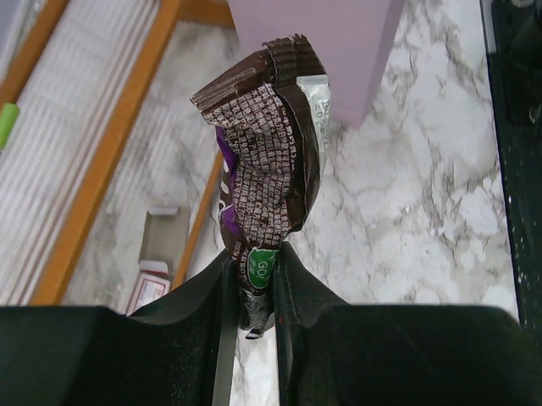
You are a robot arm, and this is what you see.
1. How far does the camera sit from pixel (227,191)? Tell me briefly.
The range from the camera to pixel (227,191) is 102 millimetres.
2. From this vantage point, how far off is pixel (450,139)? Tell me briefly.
Pixel (450,139) sits 412 millimetres from the camera.
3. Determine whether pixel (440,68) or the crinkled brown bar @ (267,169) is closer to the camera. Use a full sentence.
Of pixel (440,68) and the crinkled brown bar @ (267,169), the shallower in depth is the crinkled brown bar @ (267,169).
